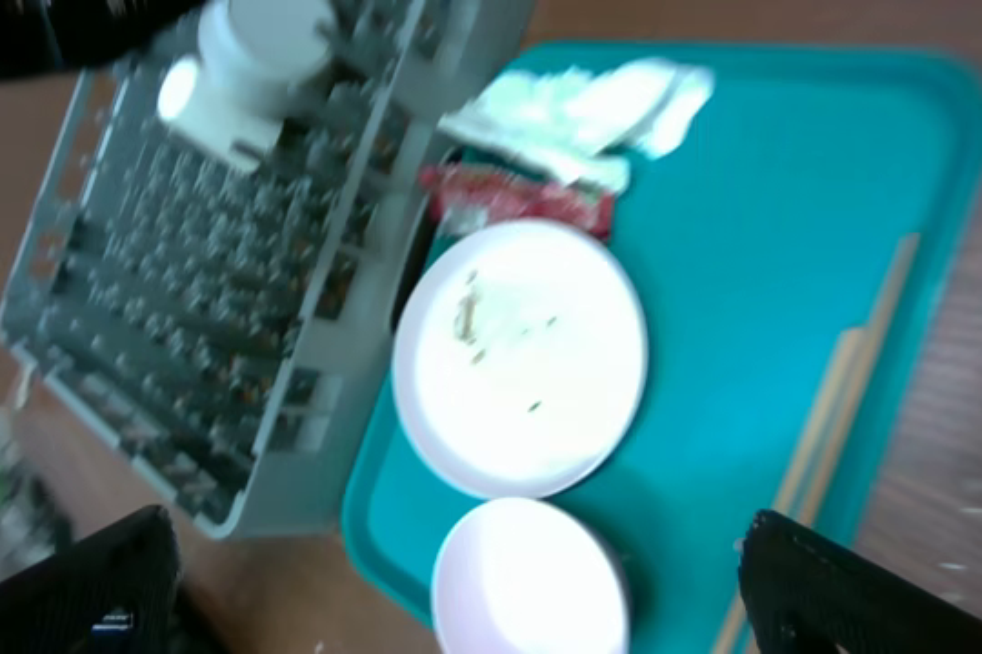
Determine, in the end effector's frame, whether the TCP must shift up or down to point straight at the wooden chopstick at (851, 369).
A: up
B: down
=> B
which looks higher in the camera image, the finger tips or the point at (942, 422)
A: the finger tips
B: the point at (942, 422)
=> B
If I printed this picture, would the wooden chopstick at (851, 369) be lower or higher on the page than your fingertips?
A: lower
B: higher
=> B
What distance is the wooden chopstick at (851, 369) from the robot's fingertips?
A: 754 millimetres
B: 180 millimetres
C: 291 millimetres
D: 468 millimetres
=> C
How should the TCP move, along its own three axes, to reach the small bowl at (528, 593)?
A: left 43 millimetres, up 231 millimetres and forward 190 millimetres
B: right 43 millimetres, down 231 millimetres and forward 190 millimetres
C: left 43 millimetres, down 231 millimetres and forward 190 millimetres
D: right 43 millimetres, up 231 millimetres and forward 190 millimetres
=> B
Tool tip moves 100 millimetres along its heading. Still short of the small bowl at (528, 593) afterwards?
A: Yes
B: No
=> A
